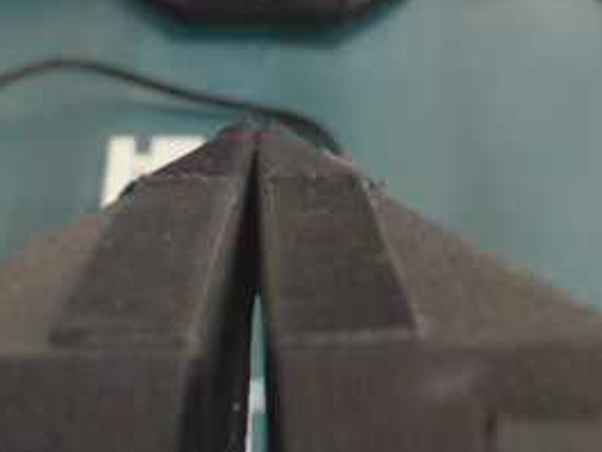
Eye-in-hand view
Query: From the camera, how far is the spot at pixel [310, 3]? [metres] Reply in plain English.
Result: The depth is 0.75 metres.
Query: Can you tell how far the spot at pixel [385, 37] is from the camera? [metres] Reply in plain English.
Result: Around 0.76 metres.
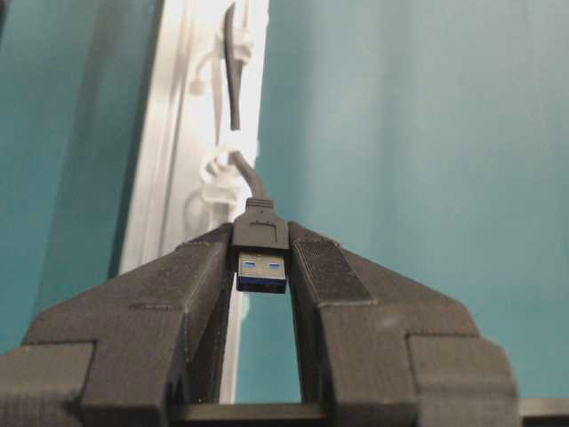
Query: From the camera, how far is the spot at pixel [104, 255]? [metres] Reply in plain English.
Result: The depth is 0.29 metres.
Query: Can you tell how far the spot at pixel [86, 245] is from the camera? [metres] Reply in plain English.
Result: Around 0.30 metres.
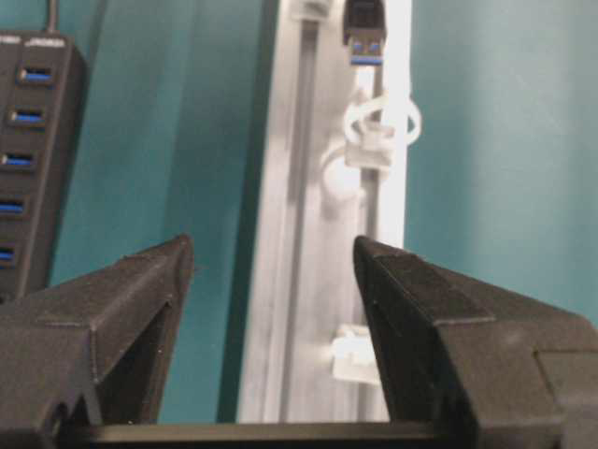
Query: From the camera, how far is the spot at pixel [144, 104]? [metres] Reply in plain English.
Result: The depth is 0.28 metres.
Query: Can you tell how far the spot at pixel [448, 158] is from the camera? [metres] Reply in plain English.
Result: Around 0.28 metres.
